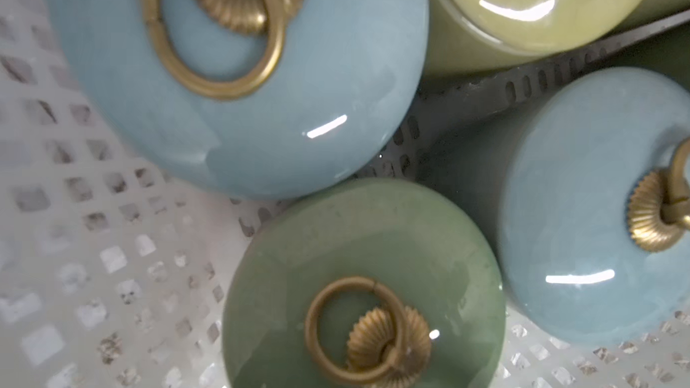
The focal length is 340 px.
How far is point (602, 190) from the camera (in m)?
0.090
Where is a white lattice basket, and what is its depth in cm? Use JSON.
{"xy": [61, 259], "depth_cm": 8.5}
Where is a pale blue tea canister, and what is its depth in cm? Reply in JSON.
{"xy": [244, 36], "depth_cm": 6.2}
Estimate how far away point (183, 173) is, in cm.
6.9
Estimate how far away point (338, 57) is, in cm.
6.7
